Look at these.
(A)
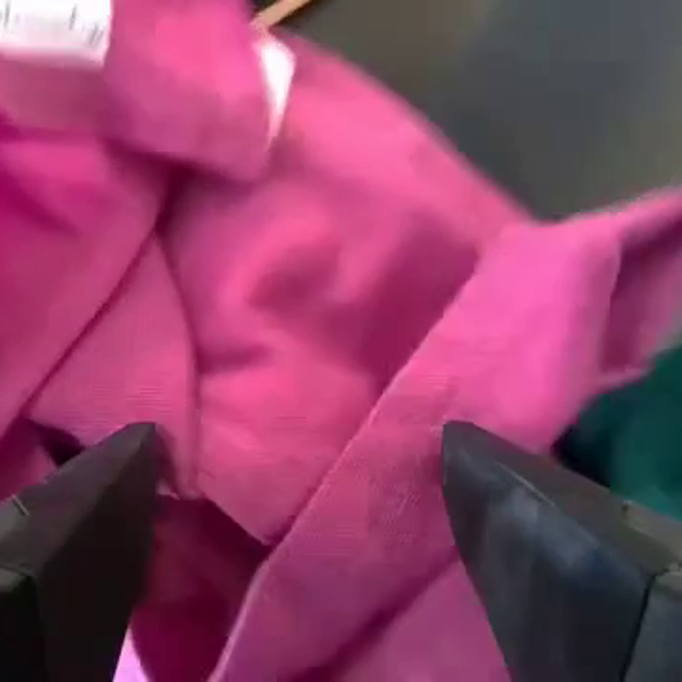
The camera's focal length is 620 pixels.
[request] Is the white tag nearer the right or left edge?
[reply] left
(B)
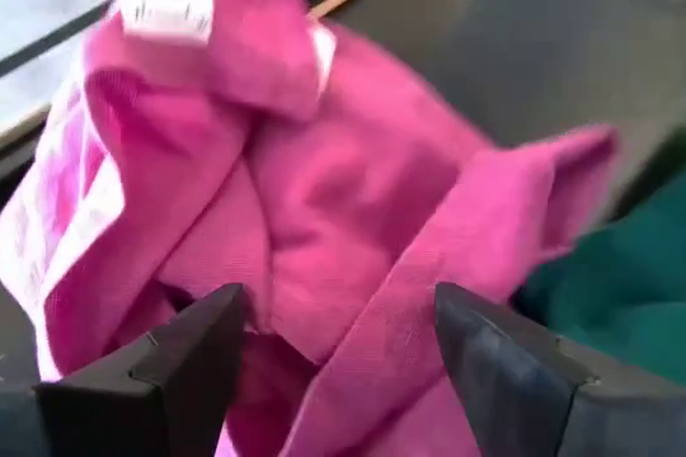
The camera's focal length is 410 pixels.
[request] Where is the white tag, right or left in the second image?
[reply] left
